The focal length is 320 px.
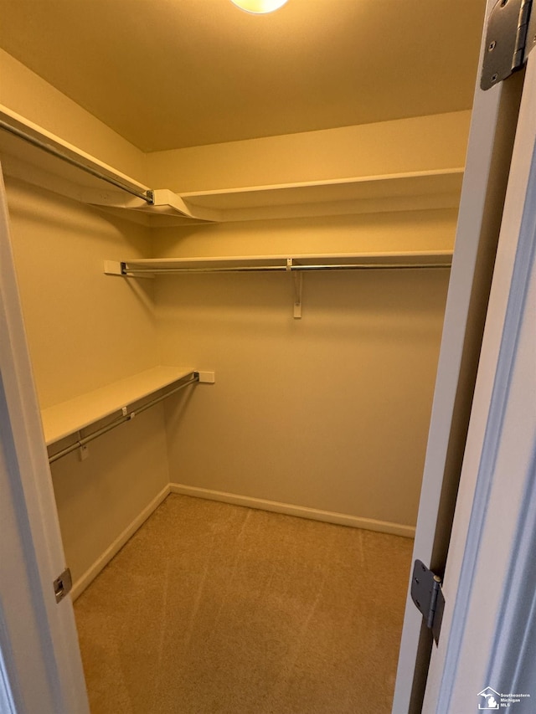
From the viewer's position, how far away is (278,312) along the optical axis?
2156 mm

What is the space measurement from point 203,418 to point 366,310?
141cm

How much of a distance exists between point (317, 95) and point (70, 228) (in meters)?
1.40

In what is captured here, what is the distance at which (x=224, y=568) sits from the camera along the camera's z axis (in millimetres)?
1944

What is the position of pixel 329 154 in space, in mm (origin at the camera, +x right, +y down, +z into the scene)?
(360, -1184, 1890)

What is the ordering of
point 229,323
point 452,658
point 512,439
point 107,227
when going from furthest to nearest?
point 229,323 > point 107,227 > point 452,658 > point 512,439

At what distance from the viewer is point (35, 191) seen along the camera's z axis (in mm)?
1485

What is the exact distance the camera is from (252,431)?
2.37 metres

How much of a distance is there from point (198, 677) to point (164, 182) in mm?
2692

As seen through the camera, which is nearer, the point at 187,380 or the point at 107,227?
the point at 107,227

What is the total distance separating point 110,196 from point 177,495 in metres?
2.20

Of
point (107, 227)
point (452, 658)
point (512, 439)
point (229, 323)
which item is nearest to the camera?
point (512, 439)

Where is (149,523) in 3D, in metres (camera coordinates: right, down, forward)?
(-0.86, 1.20, 2.34)

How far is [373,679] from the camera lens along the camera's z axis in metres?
1.39

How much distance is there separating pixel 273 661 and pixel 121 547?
46.7 inches

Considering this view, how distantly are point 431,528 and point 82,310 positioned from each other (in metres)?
1.85

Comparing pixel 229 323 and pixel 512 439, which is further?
pixel 229 323

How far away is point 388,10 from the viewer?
1127mm

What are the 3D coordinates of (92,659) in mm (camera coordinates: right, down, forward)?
(-798, 1375, 1471)

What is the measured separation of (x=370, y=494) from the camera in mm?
2230

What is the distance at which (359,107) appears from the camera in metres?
1.66

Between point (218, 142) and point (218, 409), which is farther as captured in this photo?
point (218, 409)

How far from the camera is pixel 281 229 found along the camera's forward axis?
2.06m
